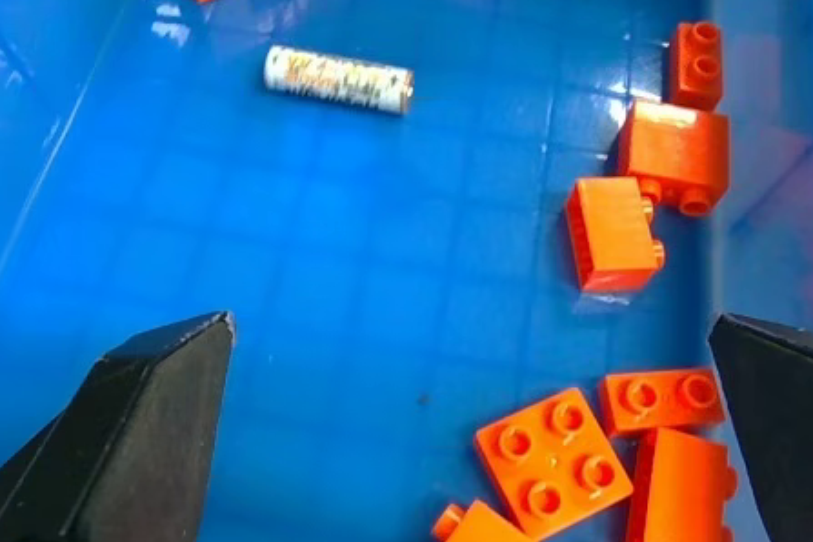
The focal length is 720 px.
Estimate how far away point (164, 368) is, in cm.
7.6
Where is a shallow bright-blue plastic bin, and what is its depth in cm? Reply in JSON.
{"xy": [73, 171], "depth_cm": 21.2}
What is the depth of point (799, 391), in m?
0.08
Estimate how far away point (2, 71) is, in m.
0.19
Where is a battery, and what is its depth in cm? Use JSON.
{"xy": [295, 71], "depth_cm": 22.0}
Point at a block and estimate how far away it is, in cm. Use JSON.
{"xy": [550, 459], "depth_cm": 17.3}
